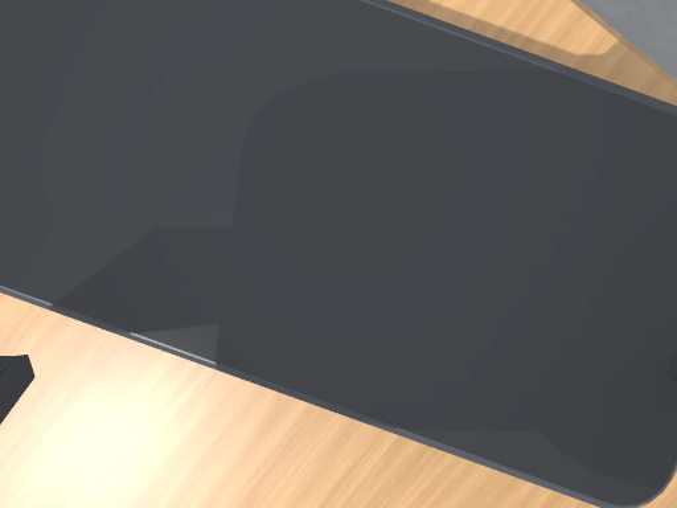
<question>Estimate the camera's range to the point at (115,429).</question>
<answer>11.7 cm</answer>
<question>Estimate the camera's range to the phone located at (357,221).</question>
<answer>10.2 cm</answer>
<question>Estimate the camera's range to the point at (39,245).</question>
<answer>10.4 cm</answer>
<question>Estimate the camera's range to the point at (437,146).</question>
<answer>10.0 cm</answer>
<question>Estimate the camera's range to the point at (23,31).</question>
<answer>10.0 cm</answer>
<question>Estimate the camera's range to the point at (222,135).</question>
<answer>10.1 cm</answer>
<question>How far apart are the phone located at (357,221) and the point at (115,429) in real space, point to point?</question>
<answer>6.5 cm</answer>
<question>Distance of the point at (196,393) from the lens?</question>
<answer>11.5 cm</answer>
